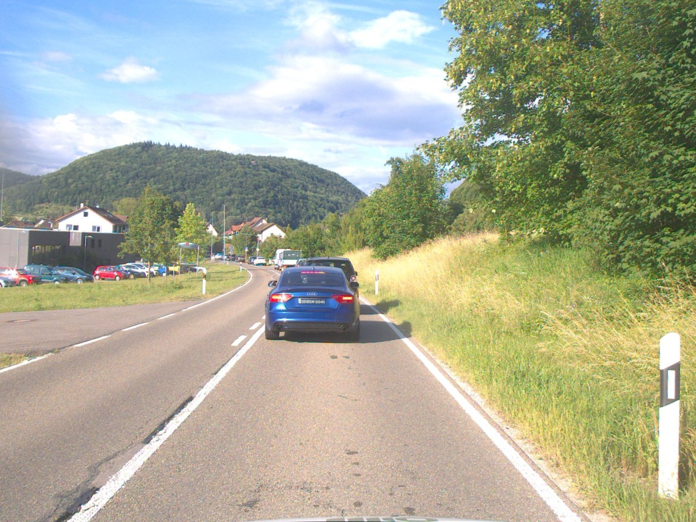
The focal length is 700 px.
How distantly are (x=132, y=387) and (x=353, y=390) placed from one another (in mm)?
2587

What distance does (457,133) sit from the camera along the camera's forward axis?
21.9m

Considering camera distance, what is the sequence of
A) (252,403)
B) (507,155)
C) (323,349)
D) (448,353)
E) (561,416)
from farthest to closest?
(507,155) → (323,349) → (448,353) → (252,403) → (561,416)

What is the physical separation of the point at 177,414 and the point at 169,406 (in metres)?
0.43

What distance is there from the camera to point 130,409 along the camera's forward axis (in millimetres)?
7036

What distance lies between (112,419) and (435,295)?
55.3 ft

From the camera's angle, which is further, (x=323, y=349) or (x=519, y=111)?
(x=519, y=111)

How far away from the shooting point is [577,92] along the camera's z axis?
17145 millimetres

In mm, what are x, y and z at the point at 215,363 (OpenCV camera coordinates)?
(-1927, 1433, 10265)

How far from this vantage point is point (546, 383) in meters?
8.23

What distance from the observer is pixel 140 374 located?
915 cm

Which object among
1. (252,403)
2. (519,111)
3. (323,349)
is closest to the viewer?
(252,403)

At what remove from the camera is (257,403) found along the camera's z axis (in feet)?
24.6

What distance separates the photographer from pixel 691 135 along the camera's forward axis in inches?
533

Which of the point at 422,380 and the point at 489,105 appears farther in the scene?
the point at 489,105

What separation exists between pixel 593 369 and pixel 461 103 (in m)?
13.4

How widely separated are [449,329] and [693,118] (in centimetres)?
558

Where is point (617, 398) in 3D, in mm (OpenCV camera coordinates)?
(2834, 1379, 7402)

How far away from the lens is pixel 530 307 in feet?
46.6

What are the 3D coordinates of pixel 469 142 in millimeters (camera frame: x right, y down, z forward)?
(3702, -3437, 21378)

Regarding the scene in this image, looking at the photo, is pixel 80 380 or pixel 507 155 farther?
pixel 507 155

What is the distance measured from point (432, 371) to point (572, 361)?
1.91 meters

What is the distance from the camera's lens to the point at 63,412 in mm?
6850
